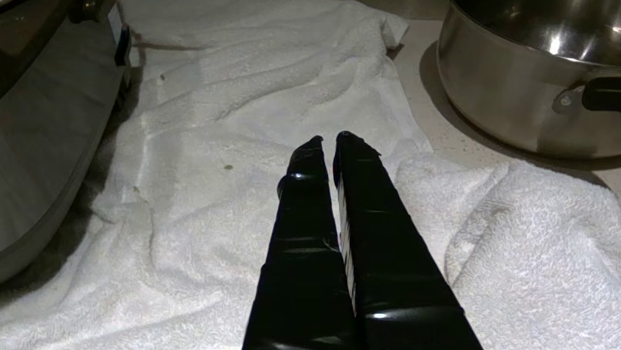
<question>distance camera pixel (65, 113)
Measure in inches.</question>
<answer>13.0 inches</answer>
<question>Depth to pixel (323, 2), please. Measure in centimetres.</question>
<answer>62.4 centimetres</answer>
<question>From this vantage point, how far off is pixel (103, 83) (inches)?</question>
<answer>15.8 inches</answer>
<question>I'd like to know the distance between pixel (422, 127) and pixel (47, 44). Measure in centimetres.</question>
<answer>33.0 centimetres</answer>
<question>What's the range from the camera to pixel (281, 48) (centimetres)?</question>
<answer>55.3 centimetres</answer>
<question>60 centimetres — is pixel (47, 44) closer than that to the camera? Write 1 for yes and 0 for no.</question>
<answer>1</answer>
